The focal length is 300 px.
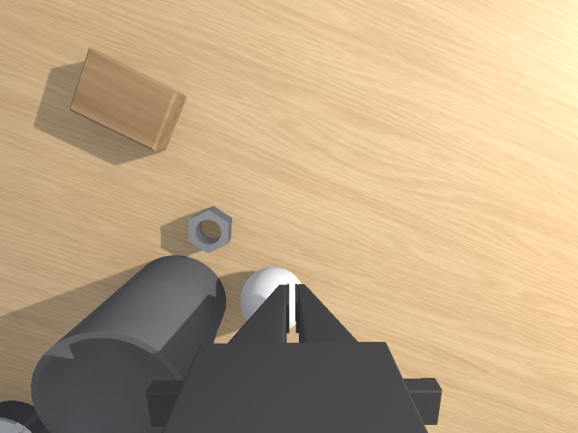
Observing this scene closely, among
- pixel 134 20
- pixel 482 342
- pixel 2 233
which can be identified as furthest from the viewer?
pixel 482 342

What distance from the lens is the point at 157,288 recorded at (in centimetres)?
16.8

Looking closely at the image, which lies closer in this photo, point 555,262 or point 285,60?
point 285,60

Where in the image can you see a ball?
[264,289]

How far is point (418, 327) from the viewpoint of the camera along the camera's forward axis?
231 mm

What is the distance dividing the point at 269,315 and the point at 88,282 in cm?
16.1

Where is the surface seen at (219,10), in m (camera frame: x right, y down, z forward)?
(-0.041, -0.122, 0.180)

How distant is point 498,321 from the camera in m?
0.230

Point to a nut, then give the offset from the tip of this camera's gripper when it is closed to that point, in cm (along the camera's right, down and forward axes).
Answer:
(202, 237), offset (-6.0, -3.1, 3.8)

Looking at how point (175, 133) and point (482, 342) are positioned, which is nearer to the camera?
point (175, 133)

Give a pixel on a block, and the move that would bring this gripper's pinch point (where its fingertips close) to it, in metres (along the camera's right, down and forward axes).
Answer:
[126, 101], offset (-0.094, -0.111, 0.005)

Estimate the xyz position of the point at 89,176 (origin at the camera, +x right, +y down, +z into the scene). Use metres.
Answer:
(-0.133, -0.027, 0.202)

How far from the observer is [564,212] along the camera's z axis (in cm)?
21.1

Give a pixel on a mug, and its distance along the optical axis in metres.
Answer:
(123, 371), 0.186 metres

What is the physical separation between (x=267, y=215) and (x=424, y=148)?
113 millimetres

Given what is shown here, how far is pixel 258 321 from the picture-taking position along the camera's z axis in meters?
0.129

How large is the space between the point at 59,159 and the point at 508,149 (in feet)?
0.972

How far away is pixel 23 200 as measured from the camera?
0.673 ft

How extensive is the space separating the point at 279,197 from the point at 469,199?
13.0 centimetres

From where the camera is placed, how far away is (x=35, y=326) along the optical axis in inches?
8.95

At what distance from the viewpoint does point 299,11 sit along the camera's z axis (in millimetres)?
180
